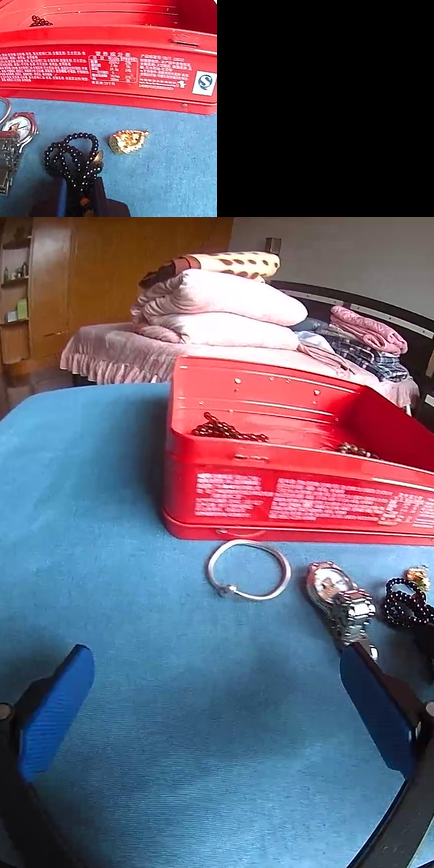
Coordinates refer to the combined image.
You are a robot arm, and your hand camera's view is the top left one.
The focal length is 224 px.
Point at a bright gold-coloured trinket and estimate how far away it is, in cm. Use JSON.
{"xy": [128, 141], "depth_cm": 14.6}
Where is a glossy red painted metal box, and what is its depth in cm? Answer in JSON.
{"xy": [97, 66], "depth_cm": 15.3}
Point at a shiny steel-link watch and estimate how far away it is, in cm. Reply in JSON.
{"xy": [9, 152], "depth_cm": 13.9}
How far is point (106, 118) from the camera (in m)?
0.169
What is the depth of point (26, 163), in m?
0.151
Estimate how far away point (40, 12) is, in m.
0.338
